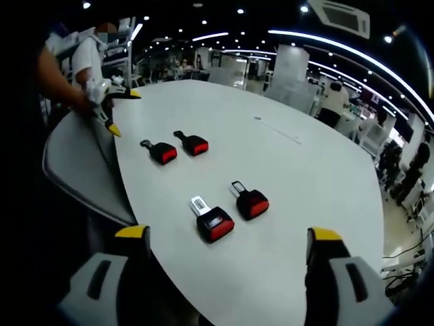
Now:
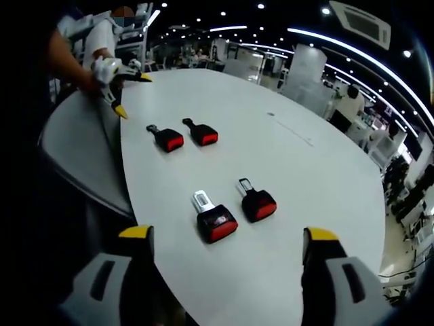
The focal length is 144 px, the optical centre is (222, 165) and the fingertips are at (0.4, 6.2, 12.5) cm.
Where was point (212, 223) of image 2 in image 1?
[211, 224]
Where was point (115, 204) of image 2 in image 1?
[118, 215]
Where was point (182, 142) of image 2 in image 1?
[175, 154]
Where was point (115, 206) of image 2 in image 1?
[118, 218]
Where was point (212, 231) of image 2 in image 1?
[211, 232]
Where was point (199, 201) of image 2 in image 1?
[197, 206]
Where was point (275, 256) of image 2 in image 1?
[274, 250]
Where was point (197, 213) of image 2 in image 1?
[196, 216]
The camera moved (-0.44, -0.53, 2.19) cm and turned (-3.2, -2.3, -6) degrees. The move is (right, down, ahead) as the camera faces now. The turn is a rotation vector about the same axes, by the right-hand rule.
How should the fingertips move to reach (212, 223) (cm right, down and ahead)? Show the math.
Same point in image 1: (211, 224)
Lens distortion: small
With the camera's turn undone = (211, 224) rotated by (3.2, 2.3, 6) degrees = (211, 214)
Disparity in y = 214 - 223 = -9 px, too small to triangulate
Depth by eye ≈ 19.0 cm
Right of the camera ≈ -1.3 cm
Down from the camera ≈ 8.1 cm
Offset = (right, down, depth) - fingertips = (-1.3, 8.1, 19.0) - (0.4, 6.2, 12.5) = (-1.7, 1.9, 6.5) cm
Between the fingers? no
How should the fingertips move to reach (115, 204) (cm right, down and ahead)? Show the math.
Same point in image 1: (118, 215)
Lens distortion: too large to triangulate
Depth by eye ≈ 18.8 cm
Right of the camera ≈ -18.2 cm
Down from the camera ≈ 6.5 cm
Offset = (right, down, depth) - fingertips = (-18.2, 6.5, 18.8) - (0.4, 6.2, 12.5) = (-18.6, 0.3, 6.3) cm
Between the fingers? no
